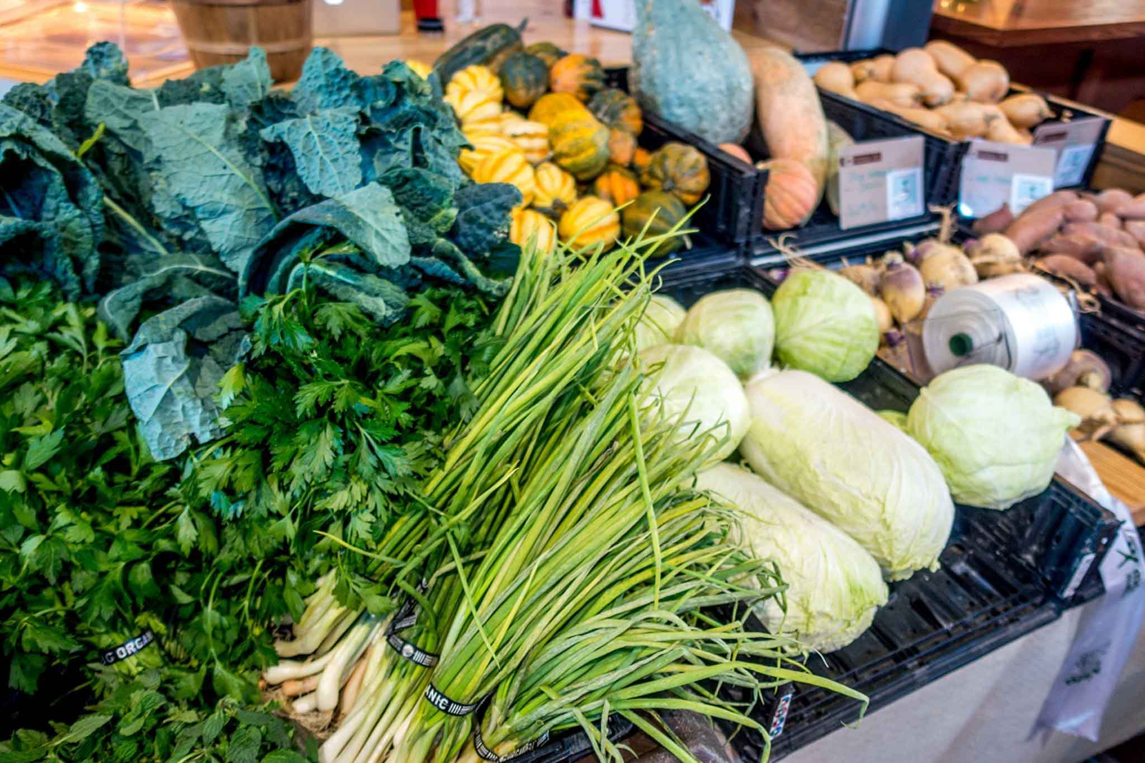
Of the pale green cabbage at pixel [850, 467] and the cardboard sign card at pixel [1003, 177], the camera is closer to the pale green cabbage.
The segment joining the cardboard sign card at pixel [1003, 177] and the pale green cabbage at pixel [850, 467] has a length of 73.7 cm.
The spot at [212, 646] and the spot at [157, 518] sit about 11.4 cm from each other.
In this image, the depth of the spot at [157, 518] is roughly 76.3 cm.
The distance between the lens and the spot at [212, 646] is 73.5 cm.
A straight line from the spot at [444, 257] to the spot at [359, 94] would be 18.0 cm long.
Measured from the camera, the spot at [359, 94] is 84.3 cm away.
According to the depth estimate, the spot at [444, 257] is 79.4 cm from the camera.
